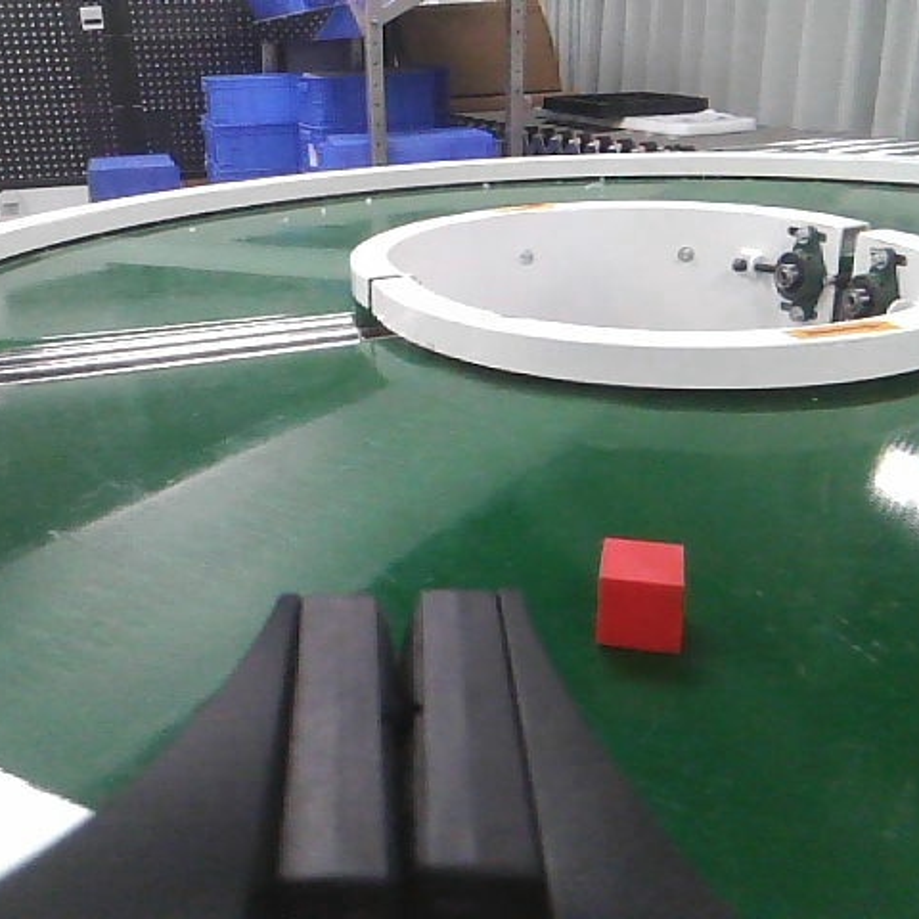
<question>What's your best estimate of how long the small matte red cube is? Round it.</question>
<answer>Approximately 2 inches</answer>
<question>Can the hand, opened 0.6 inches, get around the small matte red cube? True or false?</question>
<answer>False</answer>
